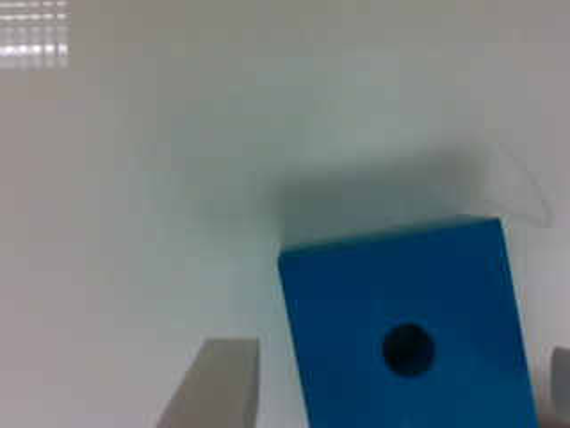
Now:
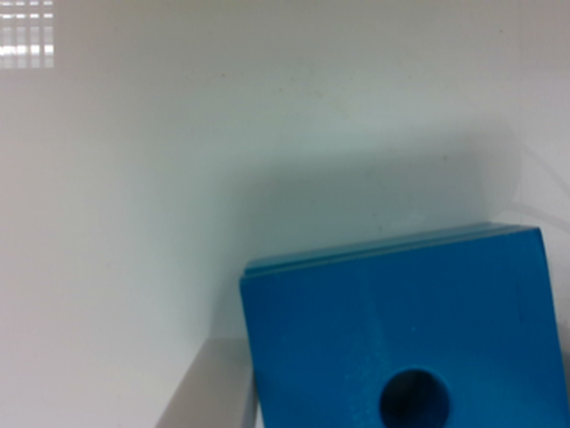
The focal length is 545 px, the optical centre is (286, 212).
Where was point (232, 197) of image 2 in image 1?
[268, 197]
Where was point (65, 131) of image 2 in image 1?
[140, 149]
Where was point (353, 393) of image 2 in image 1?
[363, 341]
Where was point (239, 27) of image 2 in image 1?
[272, 67]
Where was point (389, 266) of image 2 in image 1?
[388, 248]
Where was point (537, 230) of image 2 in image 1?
[497, 220]
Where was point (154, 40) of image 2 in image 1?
[207, 78]
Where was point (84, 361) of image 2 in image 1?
[157, 324]
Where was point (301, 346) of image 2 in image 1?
[324, 307]
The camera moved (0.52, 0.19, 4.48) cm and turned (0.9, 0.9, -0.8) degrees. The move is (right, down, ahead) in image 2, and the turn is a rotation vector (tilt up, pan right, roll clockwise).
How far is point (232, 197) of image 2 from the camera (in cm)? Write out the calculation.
Match in image 1: (268, 197)
Lens distortion: small
Corrected for the turn = (268, 197) rotated by (-0.9, -0.9, 0.8) degrees = (260, 205)
Disparity in x = 260 - 232 = 28 px
Pixels from centre = 260 - 286 = -26 px
Depth = (focal length * move right - pixels from centre * move ahead) / disparity = (545 * 0.52 - (-26) * 4.48) / 28 = (283.4 - (-116.48)) / 28 = 399.88 / 28 = 14.3 cm
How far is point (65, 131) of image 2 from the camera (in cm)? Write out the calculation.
Match in image 1: (140, 149)
Lens distortion: small
Corrected for the turn = (140, 149) rotated by (-0.9, -0.9, 0.8) degrees = (132, 155)
Disparity in x = 132 - 65 = 67 px
Pixels from centre = 132 - 286 = -154 px
Depth = (focal length * move right - pixels from centre * move ahead) / disparity = (545 * 0.52 - (-154) * 4.48) / 67 = (283.4 - (-689.92)) / 67 = 973.32 / 67 = 14.5 cm
